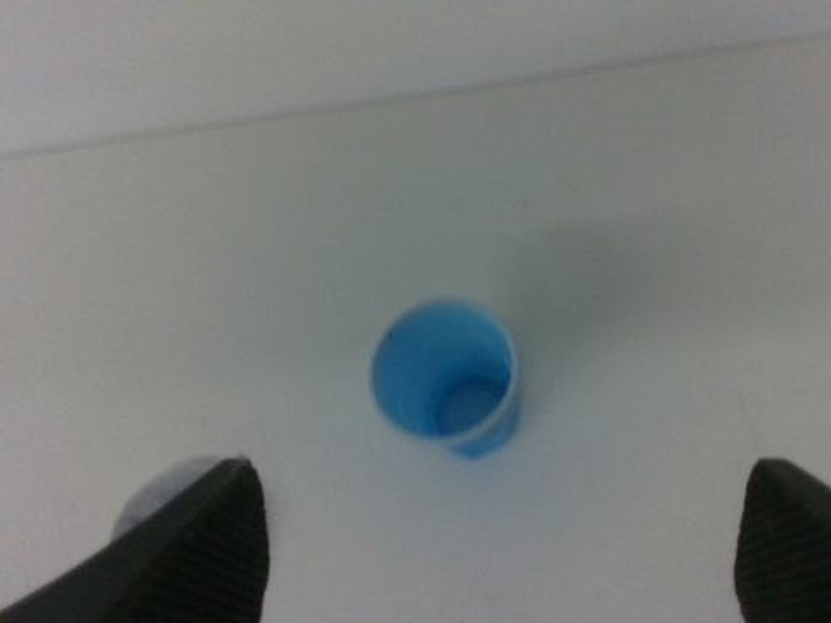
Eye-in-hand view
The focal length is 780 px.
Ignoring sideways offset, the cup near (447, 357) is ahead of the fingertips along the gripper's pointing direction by 0.272 m.
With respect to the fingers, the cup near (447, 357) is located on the left.
